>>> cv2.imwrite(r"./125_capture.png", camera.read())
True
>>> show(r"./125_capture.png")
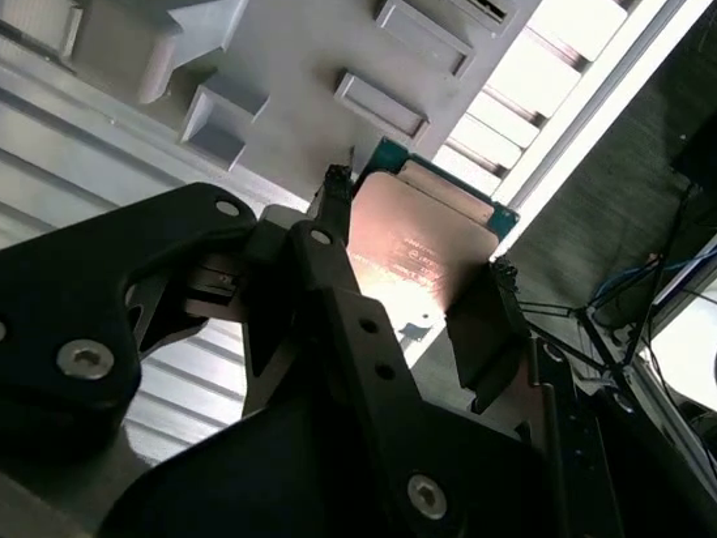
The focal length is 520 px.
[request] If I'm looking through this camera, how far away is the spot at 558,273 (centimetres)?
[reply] 136.9 centimetres
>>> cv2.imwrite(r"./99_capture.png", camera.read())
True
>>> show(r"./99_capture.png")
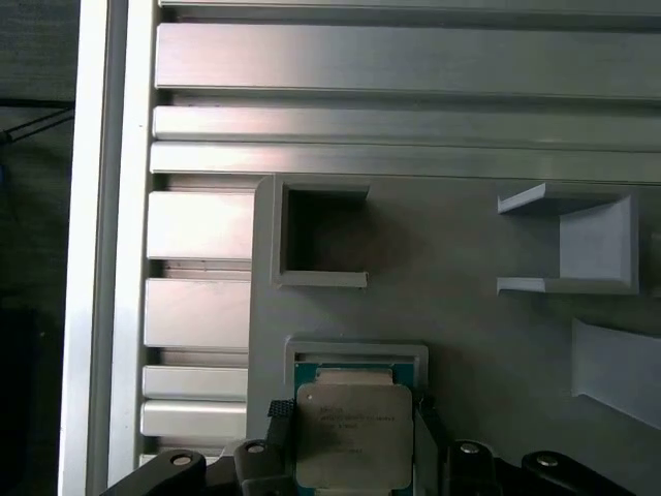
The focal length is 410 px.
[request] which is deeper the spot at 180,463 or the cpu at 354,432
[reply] the cpu at 354,432
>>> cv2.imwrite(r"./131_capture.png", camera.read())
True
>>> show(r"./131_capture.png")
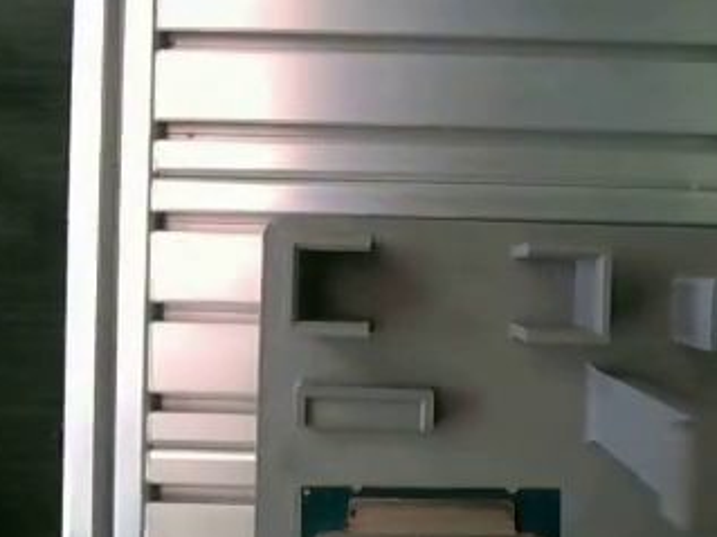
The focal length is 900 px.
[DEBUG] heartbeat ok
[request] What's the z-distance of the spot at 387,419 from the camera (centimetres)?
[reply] 37.6 centimetres
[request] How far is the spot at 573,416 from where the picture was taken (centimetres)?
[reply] 38.3 centimetres
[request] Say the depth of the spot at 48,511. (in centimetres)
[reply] 125.3 centimetres
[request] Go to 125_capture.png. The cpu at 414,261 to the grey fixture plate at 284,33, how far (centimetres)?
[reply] 21.1 centimetres
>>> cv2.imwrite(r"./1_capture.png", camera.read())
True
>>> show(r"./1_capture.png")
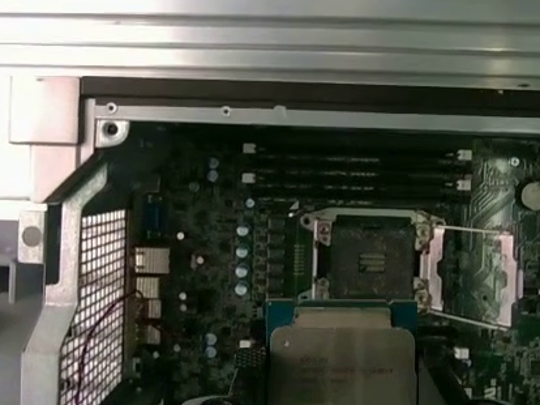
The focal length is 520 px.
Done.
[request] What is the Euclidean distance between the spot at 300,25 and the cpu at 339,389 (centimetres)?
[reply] 29.9 centimetres
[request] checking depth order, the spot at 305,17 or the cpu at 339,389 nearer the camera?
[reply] the cpu at 339,389
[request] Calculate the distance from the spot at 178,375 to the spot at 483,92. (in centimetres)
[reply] 28.9 centimetres
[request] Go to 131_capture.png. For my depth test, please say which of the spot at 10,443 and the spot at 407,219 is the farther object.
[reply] the spot at 10,443
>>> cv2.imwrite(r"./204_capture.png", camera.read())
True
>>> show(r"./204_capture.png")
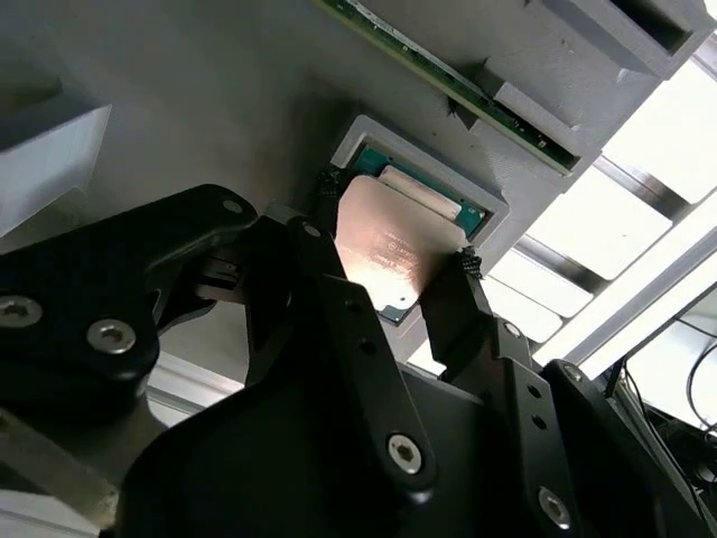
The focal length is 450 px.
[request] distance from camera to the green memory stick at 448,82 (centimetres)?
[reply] 11.2 centimetres
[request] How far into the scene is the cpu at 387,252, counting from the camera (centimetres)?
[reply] 14.4 centimetres
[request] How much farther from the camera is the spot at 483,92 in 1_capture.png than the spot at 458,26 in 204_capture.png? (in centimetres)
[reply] 8.6 centimetres
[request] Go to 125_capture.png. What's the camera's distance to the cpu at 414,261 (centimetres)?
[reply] 14.7 centimetres
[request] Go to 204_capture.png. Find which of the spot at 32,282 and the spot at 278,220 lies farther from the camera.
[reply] the spot at 278,220
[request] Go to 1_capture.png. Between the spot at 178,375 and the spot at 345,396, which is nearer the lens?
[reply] the spot at 345,396
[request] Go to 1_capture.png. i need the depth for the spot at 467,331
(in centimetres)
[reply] 36.4 centimetres
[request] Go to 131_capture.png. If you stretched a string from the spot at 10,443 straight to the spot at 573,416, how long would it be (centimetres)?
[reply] 106.0 centimetres
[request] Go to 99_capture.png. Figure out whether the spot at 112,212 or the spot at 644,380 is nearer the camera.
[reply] the spot at 644,380
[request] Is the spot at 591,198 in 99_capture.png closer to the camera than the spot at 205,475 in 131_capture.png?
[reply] yes
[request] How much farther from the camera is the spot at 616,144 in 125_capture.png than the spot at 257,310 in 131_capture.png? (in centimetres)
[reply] 78.5 centimetres
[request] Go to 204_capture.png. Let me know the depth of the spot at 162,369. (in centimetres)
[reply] 21.1 centimetres
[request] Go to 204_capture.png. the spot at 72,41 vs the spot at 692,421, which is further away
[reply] the spot at 692,421
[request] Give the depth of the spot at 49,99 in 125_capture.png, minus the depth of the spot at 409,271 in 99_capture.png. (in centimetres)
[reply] 15.0 centimetres
